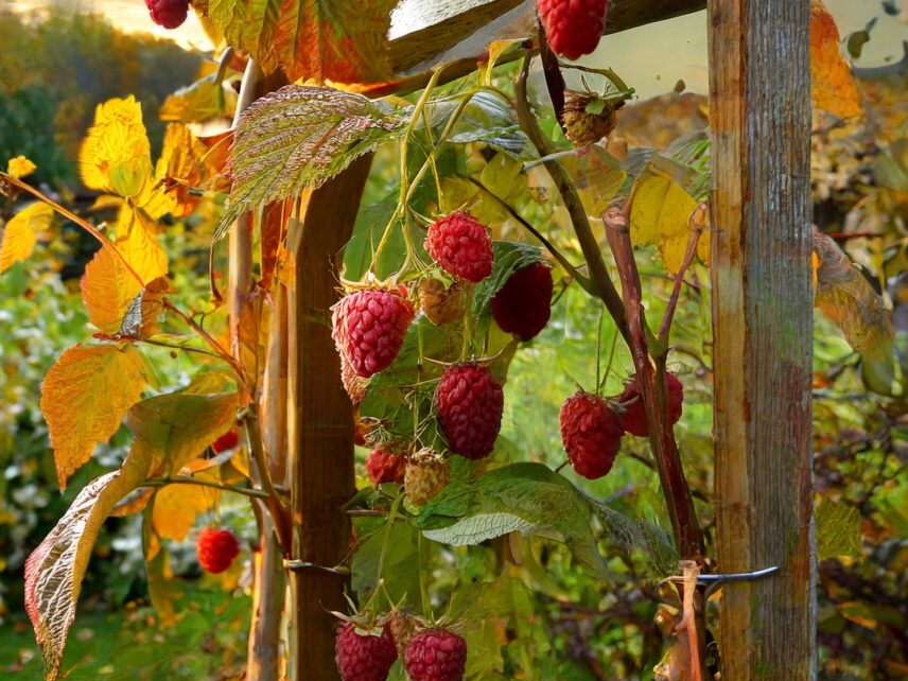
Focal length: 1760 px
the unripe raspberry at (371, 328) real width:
0.017 metres
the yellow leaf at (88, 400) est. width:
0.024 metres
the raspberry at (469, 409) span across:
0.015 metres
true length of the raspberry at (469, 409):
0.022 metres
